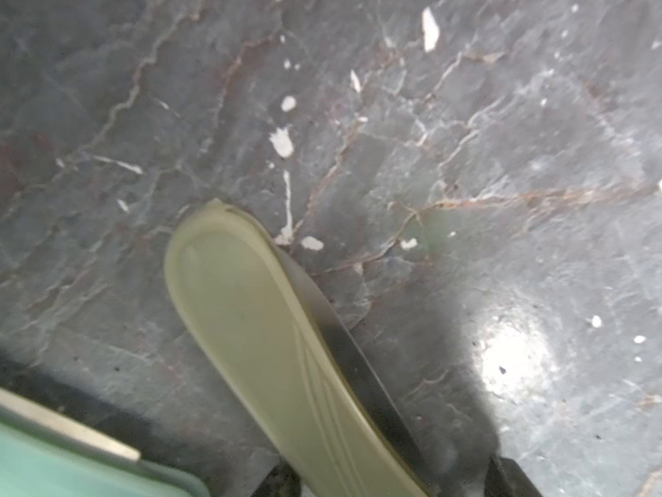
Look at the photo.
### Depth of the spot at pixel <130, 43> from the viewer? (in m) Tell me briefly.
The depth of the spot at pixel <130, 43> is 0.08 m.

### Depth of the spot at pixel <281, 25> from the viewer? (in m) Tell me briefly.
The depth of the spot at pixel <281, 25> is 0.08 m.

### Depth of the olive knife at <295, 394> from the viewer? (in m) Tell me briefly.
The depth of the olive knife at <295, 394> is 0.08 m.

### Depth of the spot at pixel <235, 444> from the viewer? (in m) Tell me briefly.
The depth of the spot at pixel <235, 444> is 0.09 m.

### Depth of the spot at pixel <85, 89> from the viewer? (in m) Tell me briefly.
The depth of the spot at pixel <85, 89> is 0.09 m.

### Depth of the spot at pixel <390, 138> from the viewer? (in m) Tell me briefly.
The depth of the spot at pixel <390, 138> is 0.08 m.

